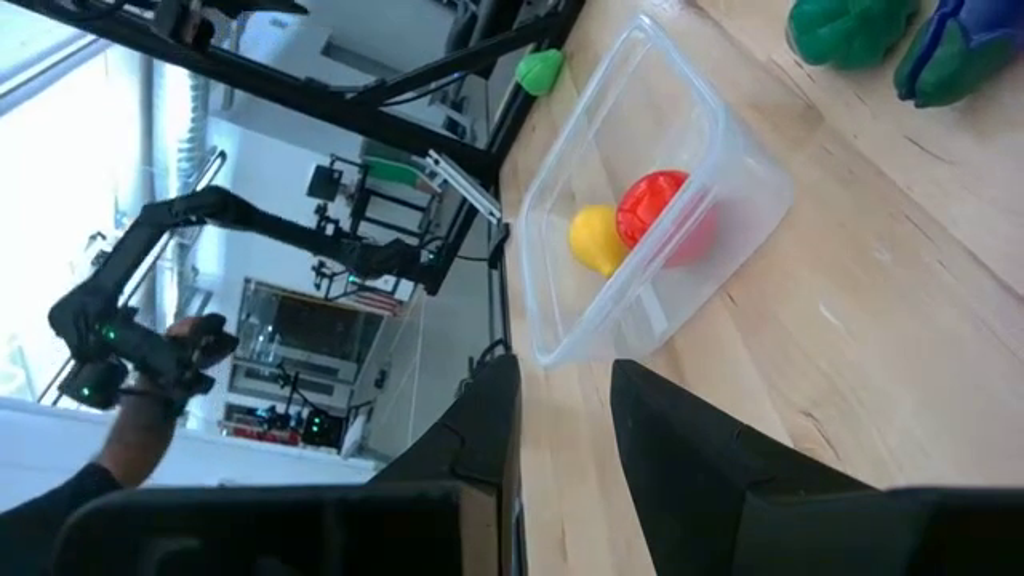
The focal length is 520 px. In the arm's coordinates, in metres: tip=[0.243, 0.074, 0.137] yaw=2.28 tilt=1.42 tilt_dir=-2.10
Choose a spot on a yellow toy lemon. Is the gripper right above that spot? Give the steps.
Yellow toy lemon: at (599, 248)
Where the gripper would land: (1007, 517)
Error right in the picture ≈ -0.091 m
Error up in the picture ≈ 0.214 m
Picture right, in the arm's axes = (cos(yaw), sin(yaw)) = (cos(2.28), sin(2.28)) = (-0.651, 0.759)
Picture up, in the arm's axes = (-sin(yaw), cos(yaw)) = (-0.759, -0.651)
Move = error right · picture right + error up · picture up = -0.091 · (-0.651, 0.759) + 0.214 · (-0.759, -0.651) = (-0.103, -0.208) m
Goal = tip + move = (0.243, 0.074) + (-0.103, -0.208) = (0.140, -0.134) m
Length of the move = √((-0.103)² + (-0.208)²) = 0.232 m
Lined up (within 0.02 m)? 0.232 ≥ 0.02, so no
